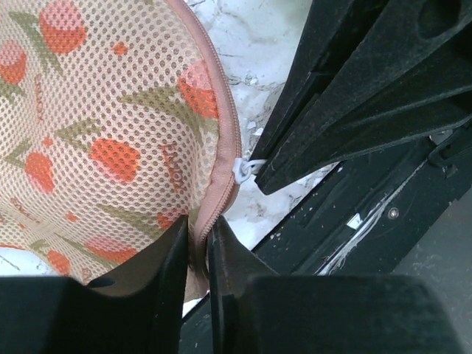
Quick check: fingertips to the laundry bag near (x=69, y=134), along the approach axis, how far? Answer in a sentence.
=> The approach depth from the fingertips to the laundry bag is about 3.0 cm.
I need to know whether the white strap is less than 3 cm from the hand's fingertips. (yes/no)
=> no
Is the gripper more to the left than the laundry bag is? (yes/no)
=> no
